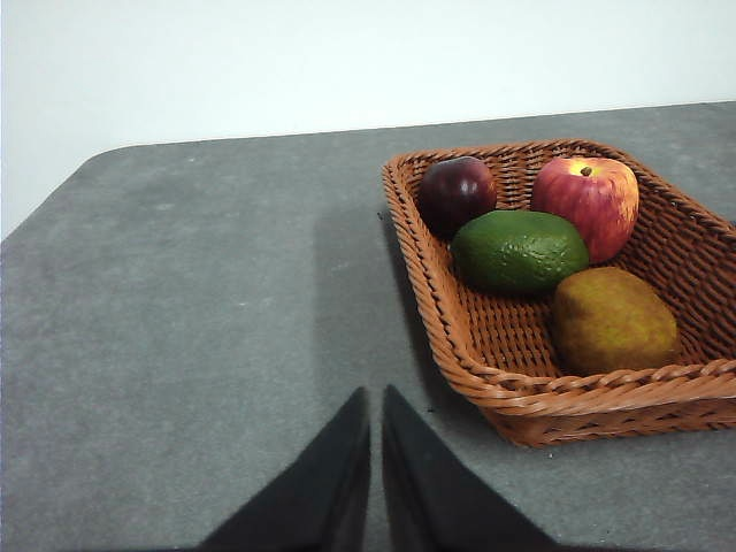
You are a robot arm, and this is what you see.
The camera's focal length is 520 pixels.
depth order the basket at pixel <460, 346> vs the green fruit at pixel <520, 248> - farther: green fruit
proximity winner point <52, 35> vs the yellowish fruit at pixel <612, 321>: yellowish fruit at pixel <612, 321>
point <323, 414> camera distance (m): 0.279
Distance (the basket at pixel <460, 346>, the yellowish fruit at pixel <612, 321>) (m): 0.085
